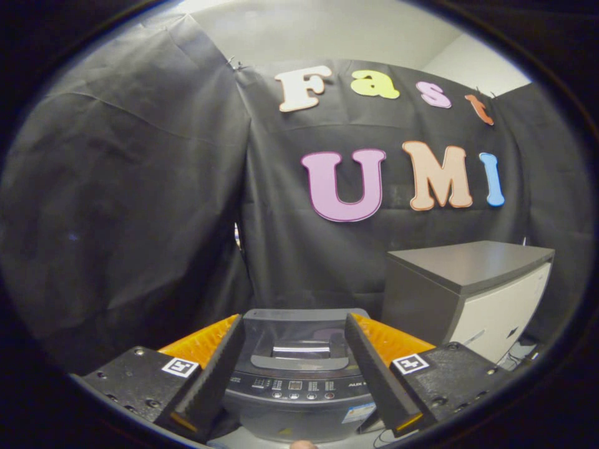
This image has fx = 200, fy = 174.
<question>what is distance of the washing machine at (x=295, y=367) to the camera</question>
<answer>32.4 centimeters.</answer>
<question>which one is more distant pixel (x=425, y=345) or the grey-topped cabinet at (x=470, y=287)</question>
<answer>The grey-topped cabinet at (x=470, y=287).</answer>
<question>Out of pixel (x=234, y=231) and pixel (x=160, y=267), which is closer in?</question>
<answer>Pixel (x=160, y=267).</answer>
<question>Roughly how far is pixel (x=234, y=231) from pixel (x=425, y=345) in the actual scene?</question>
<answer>71.0 centimeters.</answer>
